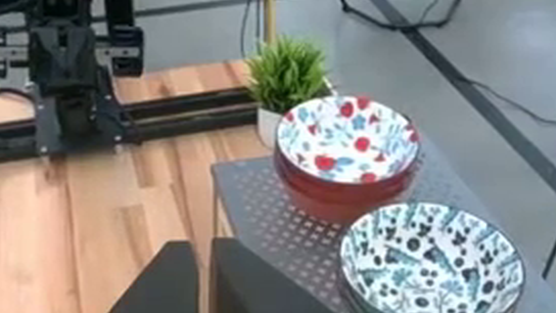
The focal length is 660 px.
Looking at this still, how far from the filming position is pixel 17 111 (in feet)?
3.220

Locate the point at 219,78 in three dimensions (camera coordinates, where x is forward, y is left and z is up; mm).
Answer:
(1082, 99, 126)

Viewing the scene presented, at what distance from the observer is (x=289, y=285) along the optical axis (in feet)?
0.291

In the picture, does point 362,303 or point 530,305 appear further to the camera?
point 530,305

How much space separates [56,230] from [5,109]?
29.0 cm

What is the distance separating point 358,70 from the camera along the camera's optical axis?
9.023ft

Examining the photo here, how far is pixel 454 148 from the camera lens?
7.826 feet

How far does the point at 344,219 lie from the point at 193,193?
0.319m

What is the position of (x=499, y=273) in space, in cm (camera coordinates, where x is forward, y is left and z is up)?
(50.2, -14.9, -8.1)

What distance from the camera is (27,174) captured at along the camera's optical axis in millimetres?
882

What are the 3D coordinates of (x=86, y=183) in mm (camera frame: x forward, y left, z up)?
(876, 261, -37)

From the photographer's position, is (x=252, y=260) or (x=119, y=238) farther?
(x=119, y=238)

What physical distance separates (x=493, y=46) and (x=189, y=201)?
2330mm

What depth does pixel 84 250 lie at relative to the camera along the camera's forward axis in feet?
2.570

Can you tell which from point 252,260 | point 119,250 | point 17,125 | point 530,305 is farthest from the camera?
point 17,125

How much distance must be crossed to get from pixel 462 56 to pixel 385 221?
8.046ft

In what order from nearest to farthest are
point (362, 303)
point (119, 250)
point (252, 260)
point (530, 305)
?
point (252, 260) < point (362, 303) < point (530, 305) < point (119, 250)

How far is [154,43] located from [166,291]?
2.838 m

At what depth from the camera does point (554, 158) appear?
7.742 feet

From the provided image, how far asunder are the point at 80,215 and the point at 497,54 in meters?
2.379

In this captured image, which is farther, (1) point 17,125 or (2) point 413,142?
(1) point 17,125

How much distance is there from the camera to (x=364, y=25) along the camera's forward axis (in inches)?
119.30

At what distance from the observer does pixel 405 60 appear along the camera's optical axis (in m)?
2.816
